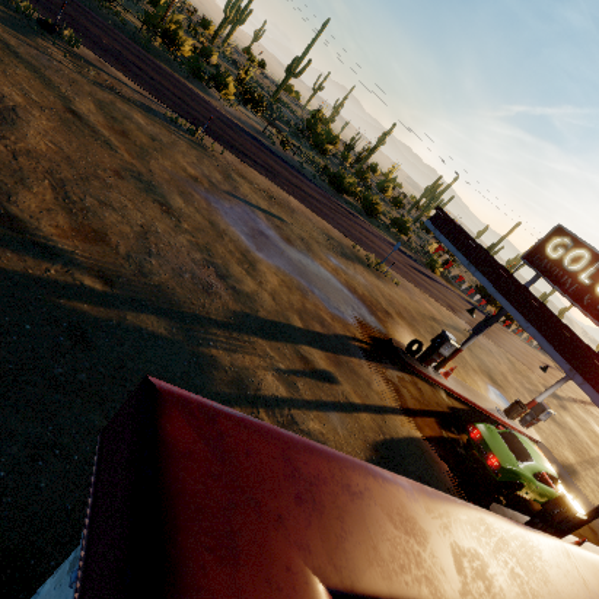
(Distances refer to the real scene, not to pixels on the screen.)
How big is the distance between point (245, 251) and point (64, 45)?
1114cm

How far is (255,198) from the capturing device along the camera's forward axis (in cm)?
2030

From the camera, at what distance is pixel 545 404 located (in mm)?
22143

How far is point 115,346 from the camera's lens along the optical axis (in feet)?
25.1

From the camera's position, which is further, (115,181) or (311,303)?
(311,303)

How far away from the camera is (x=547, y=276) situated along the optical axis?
50.7ft

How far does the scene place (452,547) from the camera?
1.08m

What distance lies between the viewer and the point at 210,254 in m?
13.0

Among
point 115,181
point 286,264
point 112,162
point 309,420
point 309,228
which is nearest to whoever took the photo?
point 309,420

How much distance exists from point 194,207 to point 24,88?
546 cm

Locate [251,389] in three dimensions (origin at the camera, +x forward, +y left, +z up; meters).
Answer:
(9.28, 0.99, -1.84)

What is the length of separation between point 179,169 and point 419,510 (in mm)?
16955

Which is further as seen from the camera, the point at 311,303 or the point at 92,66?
the point at 92,66

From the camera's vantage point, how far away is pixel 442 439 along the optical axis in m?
14.4

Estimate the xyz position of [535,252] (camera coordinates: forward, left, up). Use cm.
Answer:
(1619, -785, 150)

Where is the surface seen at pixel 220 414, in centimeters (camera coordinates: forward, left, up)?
(86, 15, -22)

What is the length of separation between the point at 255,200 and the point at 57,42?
9.17 m

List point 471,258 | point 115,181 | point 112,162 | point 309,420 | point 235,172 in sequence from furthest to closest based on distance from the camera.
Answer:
point 235,172, point 471,258, point 112,162, point 115,181, point 309,420

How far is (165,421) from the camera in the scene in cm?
75

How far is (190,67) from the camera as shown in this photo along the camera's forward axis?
31.5 meters

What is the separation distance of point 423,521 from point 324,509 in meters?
0.35

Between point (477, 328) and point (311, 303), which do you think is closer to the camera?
point (311, 303)

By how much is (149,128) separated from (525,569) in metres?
18.8
